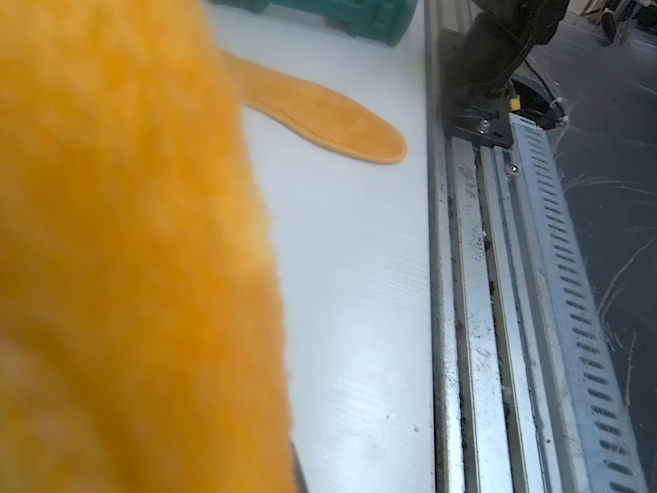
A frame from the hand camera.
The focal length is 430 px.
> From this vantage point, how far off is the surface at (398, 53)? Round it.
Maybe 52 cm.
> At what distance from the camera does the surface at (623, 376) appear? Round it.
About 35 cm from the camera.
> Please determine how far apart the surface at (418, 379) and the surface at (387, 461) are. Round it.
Somewhere around 6 cm.
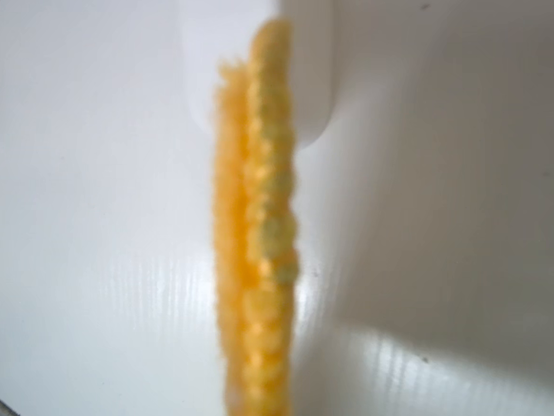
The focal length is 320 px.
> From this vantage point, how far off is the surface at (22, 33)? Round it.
Maybe 18 cm.
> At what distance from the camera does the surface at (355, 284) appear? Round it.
About 12 cm from the camera.
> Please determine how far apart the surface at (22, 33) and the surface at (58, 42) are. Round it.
Somewhere around 3 cm.
